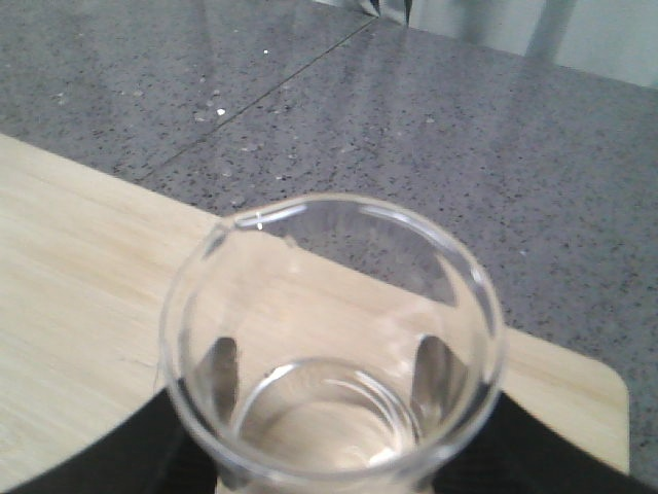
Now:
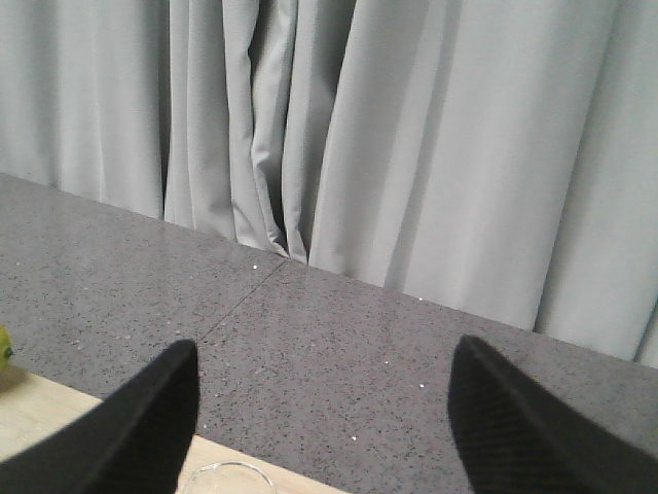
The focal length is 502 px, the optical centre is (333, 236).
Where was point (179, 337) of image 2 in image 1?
[218, 98]
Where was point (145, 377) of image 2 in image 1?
on the gripper
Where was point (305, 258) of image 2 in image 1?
[404, 16]
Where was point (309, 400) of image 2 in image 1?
[435, 194]
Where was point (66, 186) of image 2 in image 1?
out of view
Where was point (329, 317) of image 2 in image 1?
[450, 88]
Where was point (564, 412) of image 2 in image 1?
on the gripper
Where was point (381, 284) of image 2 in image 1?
[522, 53]
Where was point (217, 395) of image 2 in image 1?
[280, 178]
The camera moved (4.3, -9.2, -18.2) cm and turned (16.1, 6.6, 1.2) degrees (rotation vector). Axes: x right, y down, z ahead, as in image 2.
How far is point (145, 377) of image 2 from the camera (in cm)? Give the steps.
Same point in image 1: it moves with the camera, so can't triangulate
Estimated depth ~ 9.2 cm
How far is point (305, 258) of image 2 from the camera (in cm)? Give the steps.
Same point in image 1: (404, 16)
Lens distortion: small
Without the rotation = (404, 16) rotated by (-16.1, -6.6, -1.2) degrees = (339, 170)
Shift in y = 170 - 258 = -88 px
Pixels from centre = 170 - 236 = -66 px
Depth = (focal length * move down - pixels from centre * move ahead) / shift = (502 * (-9.2) - (-66) * (-18.2)) / (-88) = (-4618.4 - 1201.2) / (-88) = -5819.6 / (-88) = 66.1 cm
